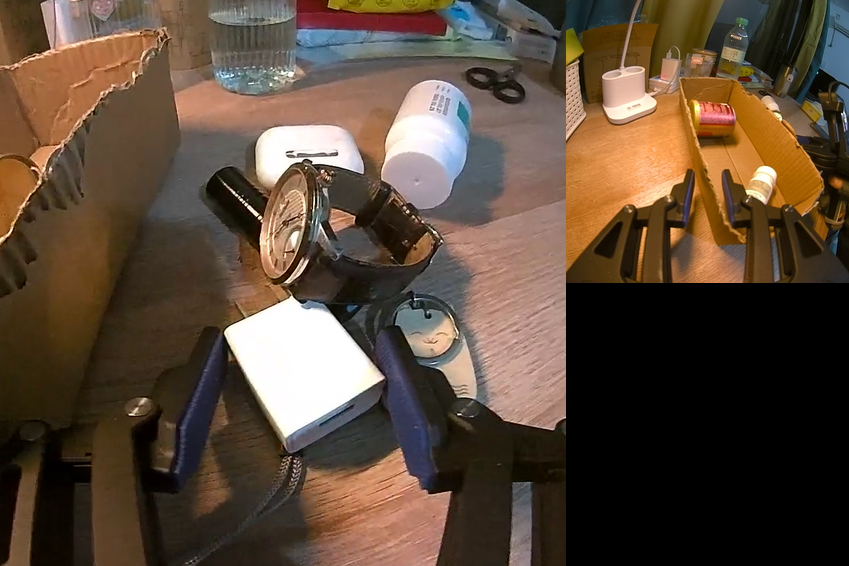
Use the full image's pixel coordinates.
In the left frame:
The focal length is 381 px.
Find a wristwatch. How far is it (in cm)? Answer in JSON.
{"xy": [306, 226], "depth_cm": 11.1}
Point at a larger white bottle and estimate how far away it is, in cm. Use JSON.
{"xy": [429, 140], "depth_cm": 16.1}
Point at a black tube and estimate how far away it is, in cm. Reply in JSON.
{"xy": [235, 201], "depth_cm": 16.3}
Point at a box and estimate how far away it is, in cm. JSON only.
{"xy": [60, 201], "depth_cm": 9.4}
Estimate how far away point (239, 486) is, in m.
0.100
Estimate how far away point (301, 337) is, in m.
0.112
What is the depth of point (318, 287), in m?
0.118
